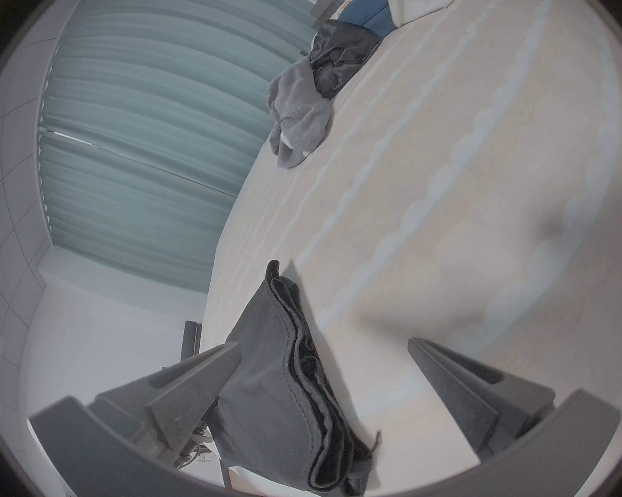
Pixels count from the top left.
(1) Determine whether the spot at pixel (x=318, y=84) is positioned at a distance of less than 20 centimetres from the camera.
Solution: No
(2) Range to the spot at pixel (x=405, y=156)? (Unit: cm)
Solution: Roughly 12.8 centimetres
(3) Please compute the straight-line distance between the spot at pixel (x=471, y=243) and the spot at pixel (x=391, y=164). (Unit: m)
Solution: Roughly 0.095 metres
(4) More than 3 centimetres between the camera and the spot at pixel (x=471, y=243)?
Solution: Yes
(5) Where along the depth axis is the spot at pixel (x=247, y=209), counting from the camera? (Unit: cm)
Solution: Roughly 66.1 centimetres
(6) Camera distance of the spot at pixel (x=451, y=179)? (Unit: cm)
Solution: Roughly 9.3 centimetres
